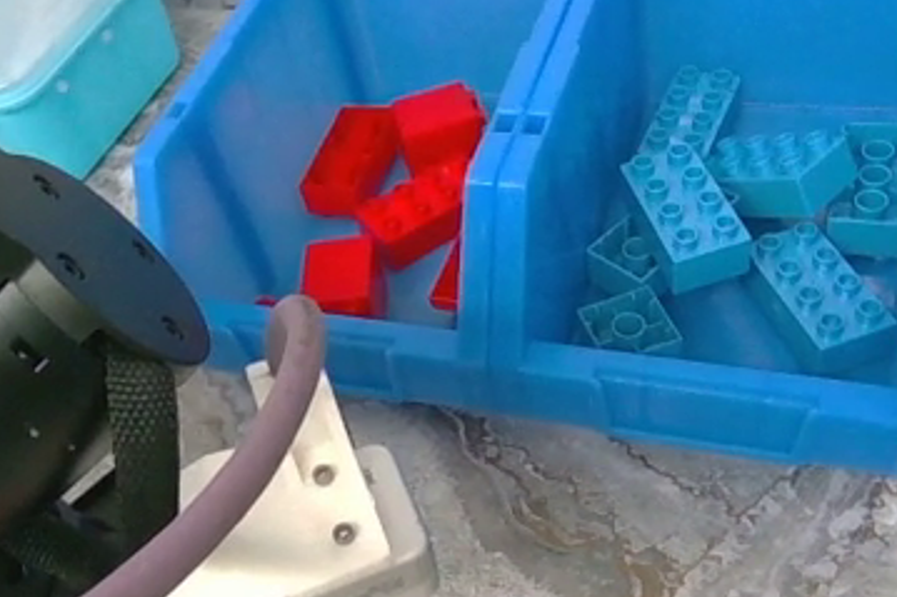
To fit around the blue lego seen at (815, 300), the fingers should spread 0.035 metres.
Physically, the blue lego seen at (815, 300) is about 0.065 metres in length.
